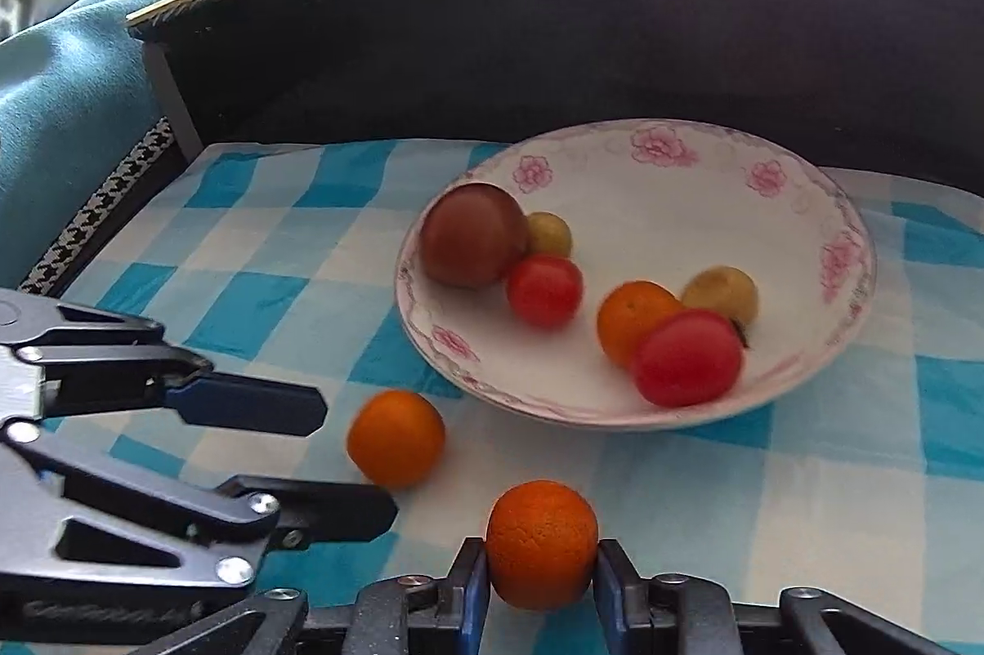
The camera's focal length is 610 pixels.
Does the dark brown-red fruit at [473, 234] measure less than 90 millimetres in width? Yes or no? Yes
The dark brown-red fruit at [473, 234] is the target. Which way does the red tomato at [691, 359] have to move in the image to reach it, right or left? Left
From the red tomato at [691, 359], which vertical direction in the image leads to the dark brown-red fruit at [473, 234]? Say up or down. Up
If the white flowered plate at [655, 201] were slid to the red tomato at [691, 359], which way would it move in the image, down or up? Down
